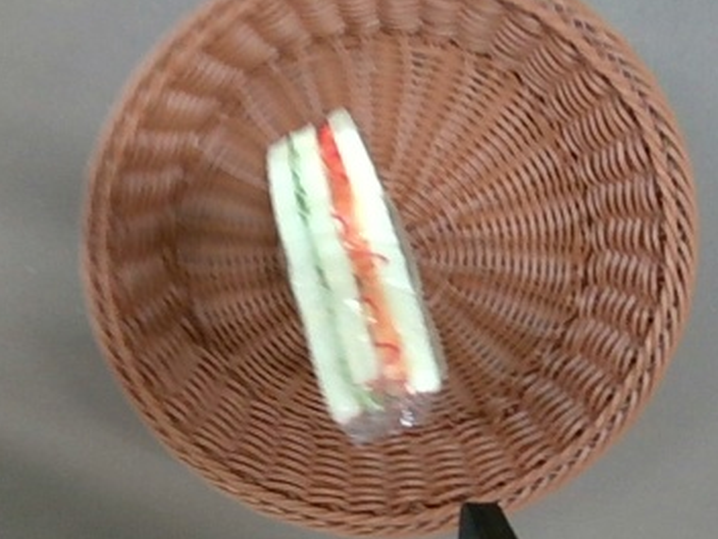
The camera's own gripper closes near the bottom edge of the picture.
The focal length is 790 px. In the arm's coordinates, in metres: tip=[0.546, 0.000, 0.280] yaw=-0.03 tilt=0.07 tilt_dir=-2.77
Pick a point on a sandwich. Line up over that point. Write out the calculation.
Sandwich: at (351, 280)
Going straight down, the gripper lands at: (288, 297)
Error right in the picture ≈ 0.028 m
Error up in the picture ≈ 0.009 m
Picture right, in the arm's axes = (cos(yaw), sin(yaw)) = (cos(-0.03), sin(-0.03)) = (1.000, -0.030)
Picture up, in the arm's axes = (-sin(yaw), cos(yaw)) = (0.030, 1.000)
Move = error right · picture right + error up · picture up = 0.028 · (1.000, -0.030) + 0.009 · (0.030, 1.000) = (0.028, 0.008) m
New position = tip + move = (0.546, 0.000) + (0.028, 0.008) = (0.574, 0.008) m
Distance to move = √(0.028² + 0.008²) = 0.029 m
Lined up already (within 0.02 m)? 0.029 ≥ 0.02, so no
